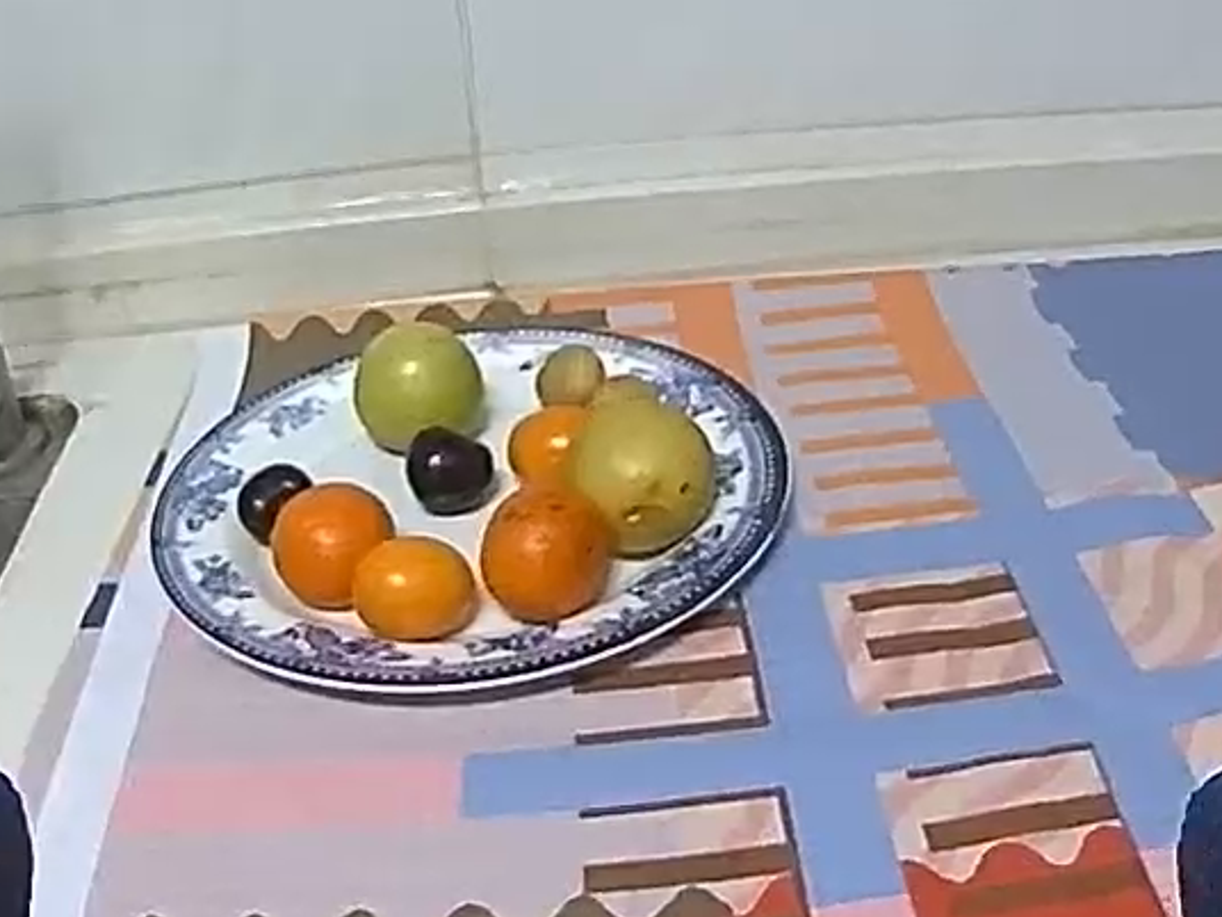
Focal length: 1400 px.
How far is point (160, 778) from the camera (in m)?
0.374
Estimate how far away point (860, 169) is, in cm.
63.0
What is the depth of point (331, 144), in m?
0.619
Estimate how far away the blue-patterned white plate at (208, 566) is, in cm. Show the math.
Actual size ≈ 21.6 cm
Edge pixels: (160, 577), (786, 451)
Size in pixels = sqrt((786 - 160)^2 + (577 - 451)^2) = 639 px
Depth = focal length * actual size / size in pixels = 1400 * 21.6 / 639 = 47.3 cm
